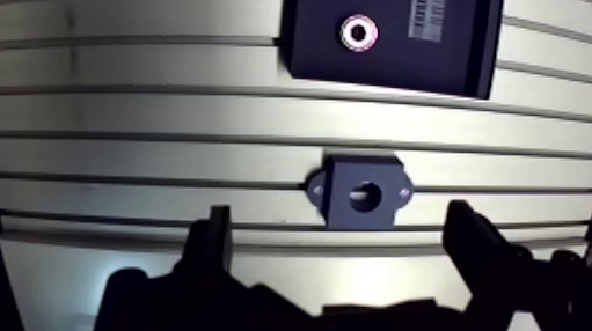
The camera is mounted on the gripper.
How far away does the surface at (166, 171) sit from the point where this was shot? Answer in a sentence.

In this image, the depth of the surface at (166, 171) is roughly 17.8 inches.

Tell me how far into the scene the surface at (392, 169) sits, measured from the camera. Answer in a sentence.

Looking through the camera, the surface at (392, 169) is about 17.8 inches away.

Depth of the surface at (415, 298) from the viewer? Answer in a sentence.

The camera is separated from the surface at (415, 298) by 21.1 inches.

